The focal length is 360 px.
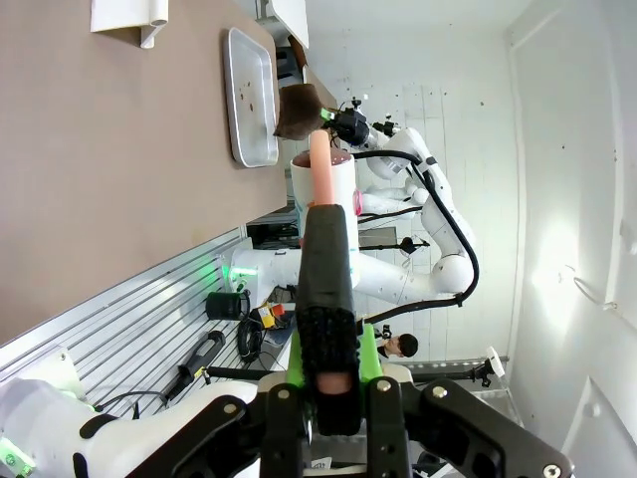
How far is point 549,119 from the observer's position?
256.3cm

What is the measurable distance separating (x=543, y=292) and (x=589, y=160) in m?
1.516

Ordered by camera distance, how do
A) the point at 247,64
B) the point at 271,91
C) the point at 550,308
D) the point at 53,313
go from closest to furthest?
the point at 53,313, the point at 247,64, the point at 271,91, the point at 550,308

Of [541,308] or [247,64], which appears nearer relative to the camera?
[247,64]

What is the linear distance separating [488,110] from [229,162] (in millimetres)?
3543

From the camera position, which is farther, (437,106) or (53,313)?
(437,106)

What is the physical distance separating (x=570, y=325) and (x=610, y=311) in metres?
0.661

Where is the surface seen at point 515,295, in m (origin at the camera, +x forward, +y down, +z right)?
(3.915, 0.455, 2.287)

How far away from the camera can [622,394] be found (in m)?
1.652

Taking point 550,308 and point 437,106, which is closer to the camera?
point 550,308

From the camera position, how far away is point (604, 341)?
1.954m

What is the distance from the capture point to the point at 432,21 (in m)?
3.078

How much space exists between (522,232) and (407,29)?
8.443ft

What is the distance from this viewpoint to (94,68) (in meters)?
0.364

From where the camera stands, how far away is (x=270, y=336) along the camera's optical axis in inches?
49.95

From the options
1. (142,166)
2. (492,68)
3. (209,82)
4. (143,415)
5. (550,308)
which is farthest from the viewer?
(492,68)

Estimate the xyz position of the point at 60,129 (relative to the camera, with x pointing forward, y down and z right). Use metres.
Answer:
(0.327, -0.152, -0.316)

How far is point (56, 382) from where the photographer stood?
0.411 metres

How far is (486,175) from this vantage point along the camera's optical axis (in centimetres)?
361.6

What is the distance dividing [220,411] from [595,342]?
2898 mm

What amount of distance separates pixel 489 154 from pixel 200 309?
3603 millimetres

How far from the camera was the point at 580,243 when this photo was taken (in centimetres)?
230.6

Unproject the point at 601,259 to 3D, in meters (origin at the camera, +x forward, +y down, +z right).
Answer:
(2.006, 0.013, 1.940)
